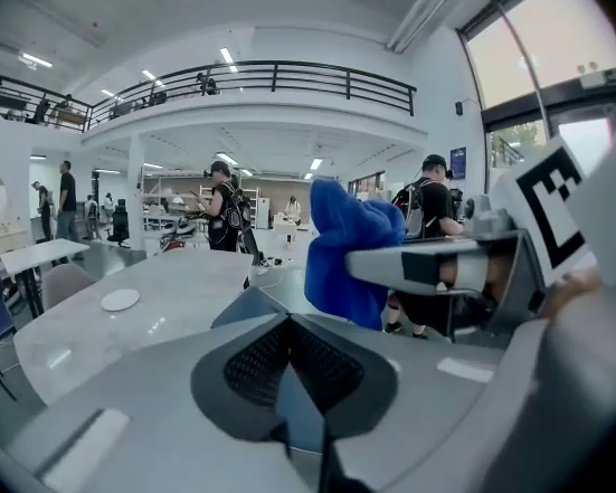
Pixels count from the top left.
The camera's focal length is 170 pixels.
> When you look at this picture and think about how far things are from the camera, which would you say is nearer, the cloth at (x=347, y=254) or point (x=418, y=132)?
The cloth at (x=347, y=254)
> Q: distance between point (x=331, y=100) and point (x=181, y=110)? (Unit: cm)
242.6 cm
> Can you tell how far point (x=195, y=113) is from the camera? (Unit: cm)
186.6 cm
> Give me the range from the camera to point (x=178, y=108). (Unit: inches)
68.2 in
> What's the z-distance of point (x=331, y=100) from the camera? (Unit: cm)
199.5 cm
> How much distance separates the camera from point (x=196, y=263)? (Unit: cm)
83.8 cm
